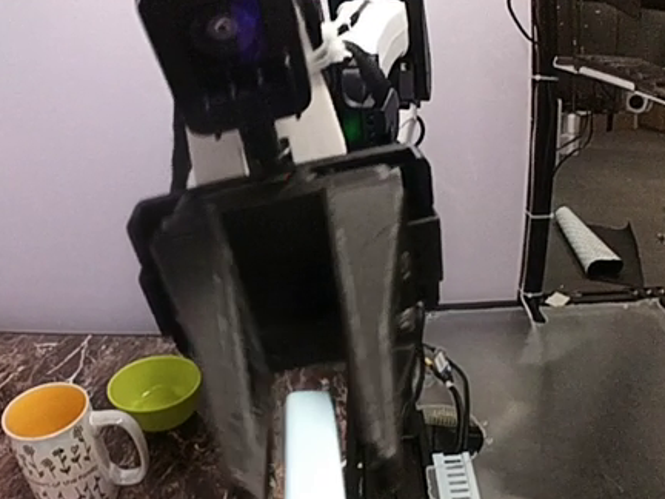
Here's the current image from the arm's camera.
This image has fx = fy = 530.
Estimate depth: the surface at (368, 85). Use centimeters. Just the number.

30.0

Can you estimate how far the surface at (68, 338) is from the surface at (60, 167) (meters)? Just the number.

0.276

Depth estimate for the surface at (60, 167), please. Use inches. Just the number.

30.1

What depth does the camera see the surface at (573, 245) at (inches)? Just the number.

117.0

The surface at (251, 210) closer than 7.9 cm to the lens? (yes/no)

no

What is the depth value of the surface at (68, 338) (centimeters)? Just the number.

76.8

